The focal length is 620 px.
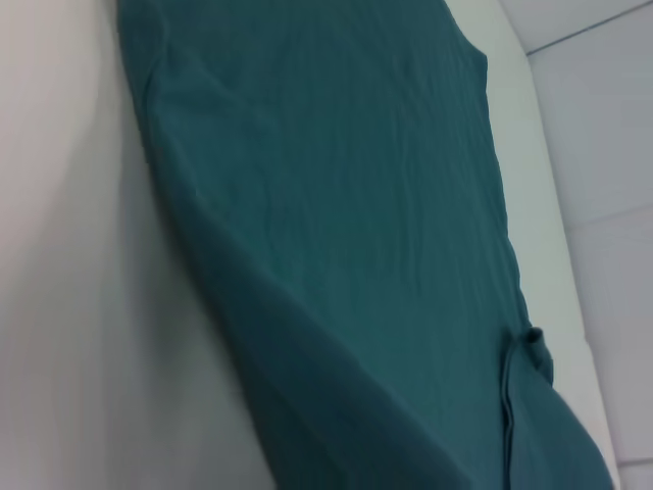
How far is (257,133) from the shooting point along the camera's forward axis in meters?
0.298

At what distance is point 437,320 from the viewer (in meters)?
0.431

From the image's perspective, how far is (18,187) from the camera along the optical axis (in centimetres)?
18.5

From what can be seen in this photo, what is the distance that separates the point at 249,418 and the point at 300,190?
0.408 feet

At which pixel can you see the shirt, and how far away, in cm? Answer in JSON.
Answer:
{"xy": [347, 224], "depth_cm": 35.6}

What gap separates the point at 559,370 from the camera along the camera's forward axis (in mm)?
715

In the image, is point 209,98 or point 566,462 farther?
point 566,462

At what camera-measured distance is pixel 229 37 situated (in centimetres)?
30.1

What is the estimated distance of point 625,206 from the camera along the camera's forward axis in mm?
977

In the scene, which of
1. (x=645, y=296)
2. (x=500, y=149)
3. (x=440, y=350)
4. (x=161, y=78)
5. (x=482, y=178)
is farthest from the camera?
(x=645, y=296)

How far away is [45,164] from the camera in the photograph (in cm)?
19.6

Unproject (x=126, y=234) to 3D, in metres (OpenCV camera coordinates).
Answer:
(-0.067, -0.005, 0.215)

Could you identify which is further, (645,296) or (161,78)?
(645,296)

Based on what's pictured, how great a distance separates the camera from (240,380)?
24.5cm

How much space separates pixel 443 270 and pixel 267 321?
256mm

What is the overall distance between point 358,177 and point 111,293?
215mm

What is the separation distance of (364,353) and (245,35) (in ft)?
0.576

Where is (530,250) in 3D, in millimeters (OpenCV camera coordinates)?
(254, 1, 755)
